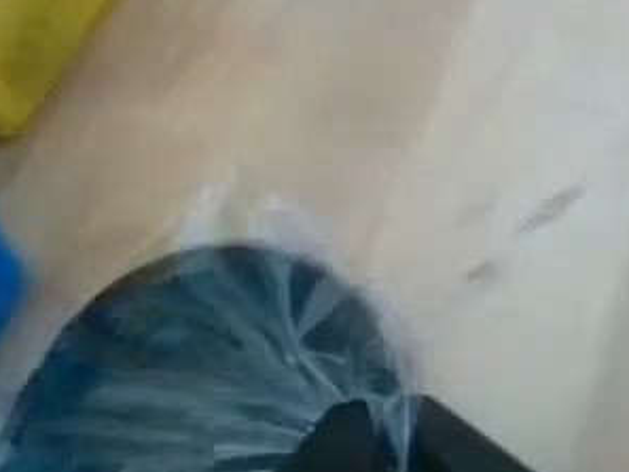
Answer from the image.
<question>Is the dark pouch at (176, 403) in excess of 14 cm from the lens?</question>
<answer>no</answer>
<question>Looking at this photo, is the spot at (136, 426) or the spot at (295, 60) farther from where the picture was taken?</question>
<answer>spot at (295, 60)</answer>
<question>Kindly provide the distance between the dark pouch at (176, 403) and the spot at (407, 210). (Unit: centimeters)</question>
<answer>5.1</answer>
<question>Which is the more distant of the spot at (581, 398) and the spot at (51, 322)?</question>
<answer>spot at (51, 322)</answer>
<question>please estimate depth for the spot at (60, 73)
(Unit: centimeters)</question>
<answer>16.4</answer>
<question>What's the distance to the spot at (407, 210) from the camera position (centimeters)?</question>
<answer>12.1</answer>
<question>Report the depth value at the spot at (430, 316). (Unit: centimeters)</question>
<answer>11.0</answer>
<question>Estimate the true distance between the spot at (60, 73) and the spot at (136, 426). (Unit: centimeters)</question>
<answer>9.2</answer>
